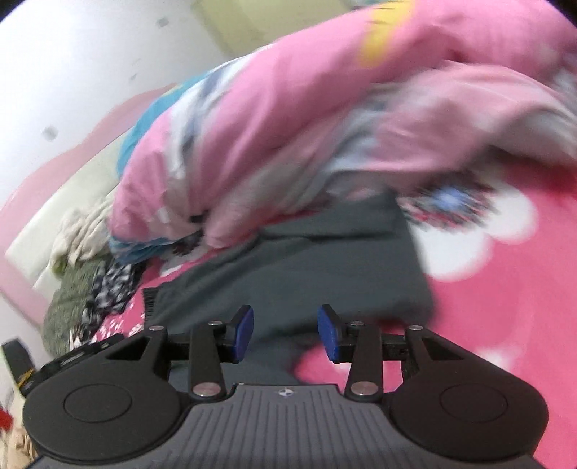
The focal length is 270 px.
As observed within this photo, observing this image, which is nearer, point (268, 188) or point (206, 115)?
point (206, 115)

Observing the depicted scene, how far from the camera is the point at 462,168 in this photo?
322 millimetres

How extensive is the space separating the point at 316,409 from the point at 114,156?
1394 mm

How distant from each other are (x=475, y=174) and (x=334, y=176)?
21.4 cm

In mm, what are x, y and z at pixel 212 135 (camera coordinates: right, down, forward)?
(-111, -170, 373)

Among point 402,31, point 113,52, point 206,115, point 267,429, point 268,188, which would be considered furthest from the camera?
point 113,52

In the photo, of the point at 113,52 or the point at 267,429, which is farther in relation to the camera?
the point at 113,52

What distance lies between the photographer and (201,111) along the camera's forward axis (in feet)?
1.206

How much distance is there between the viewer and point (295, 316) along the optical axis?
0.948 ft

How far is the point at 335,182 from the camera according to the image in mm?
393

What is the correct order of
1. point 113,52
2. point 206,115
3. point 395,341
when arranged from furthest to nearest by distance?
point 113,52
point 206,115
point 395,341

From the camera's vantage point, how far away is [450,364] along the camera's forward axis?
6.0 centimetres

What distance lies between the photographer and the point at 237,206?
45.9 cm

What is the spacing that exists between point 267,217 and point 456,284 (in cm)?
35.1

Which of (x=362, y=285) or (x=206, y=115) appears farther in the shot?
(x=206, y=115)

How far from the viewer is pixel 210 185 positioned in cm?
43.7

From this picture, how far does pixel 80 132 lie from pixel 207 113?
3.750ft

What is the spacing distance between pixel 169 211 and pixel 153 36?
168.9 centimetres

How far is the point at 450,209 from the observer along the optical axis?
0.965 ft

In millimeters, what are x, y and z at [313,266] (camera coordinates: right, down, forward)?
(36, 24, 343)

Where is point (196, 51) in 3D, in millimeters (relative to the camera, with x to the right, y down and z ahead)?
(-653, -1446, 1516)

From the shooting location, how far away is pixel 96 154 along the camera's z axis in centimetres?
99.6

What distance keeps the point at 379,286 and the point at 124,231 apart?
0.530 m
